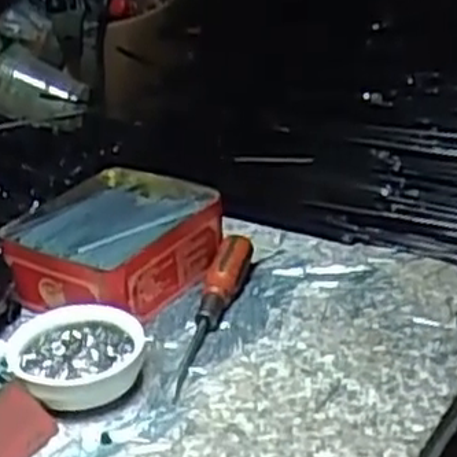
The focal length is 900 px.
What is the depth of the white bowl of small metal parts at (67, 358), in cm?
49.0
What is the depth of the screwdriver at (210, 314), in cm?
53.0
